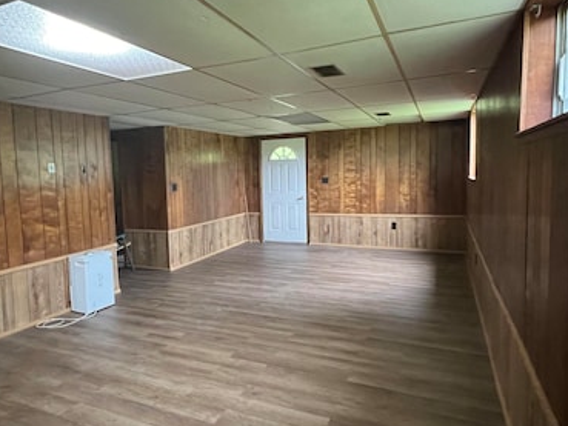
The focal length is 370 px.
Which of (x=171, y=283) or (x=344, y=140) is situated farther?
(x=344, y=140)

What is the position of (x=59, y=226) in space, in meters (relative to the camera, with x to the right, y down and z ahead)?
(-2.60, 0.15, 4.09)

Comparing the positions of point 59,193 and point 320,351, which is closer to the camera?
point 320,351

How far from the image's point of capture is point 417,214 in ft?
23.8

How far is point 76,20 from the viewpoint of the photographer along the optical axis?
1680mm

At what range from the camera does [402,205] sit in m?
7.33

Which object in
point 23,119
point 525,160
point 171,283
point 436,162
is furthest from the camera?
point 436,162

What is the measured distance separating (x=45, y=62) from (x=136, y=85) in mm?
788

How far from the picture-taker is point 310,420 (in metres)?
2.35

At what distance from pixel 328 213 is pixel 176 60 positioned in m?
5.77

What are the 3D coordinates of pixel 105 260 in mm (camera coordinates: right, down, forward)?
(-2171, 567, 4352)

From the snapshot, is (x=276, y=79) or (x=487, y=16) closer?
(x=487, y=16)

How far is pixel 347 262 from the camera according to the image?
6.40 m

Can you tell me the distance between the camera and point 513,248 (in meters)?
2.27

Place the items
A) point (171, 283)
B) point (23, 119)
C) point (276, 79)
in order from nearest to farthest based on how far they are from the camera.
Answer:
1. point (276, 79)
2. point (23, 119)
3. point (171, 283)

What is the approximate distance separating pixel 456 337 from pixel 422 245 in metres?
3.90

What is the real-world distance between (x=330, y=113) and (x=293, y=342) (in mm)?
3126

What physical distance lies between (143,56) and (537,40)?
7.17 feet

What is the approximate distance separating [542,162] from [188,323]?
332 cm

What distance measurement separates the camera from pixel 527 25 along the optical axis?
1.91m

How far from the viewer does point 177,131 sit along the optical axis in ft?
19.7

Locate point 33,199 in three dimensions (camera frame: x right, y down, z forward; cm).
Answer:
(-270, -15, 378)

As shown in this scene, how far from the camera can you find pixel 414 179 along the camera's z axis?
7.21 meters
